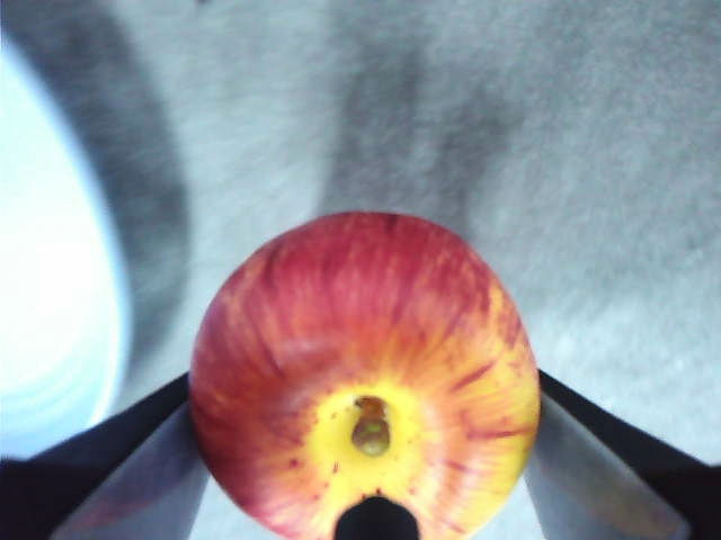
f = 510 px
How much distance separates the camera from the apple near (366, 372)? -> 3 in
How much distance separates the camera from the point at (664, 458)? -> 3 in
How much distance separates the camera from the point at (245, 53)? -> 5 in
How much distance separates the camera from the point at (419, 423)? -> 3 in
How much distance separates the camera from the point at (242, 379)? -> 3 in
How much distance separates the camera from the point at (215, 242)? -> 6 in
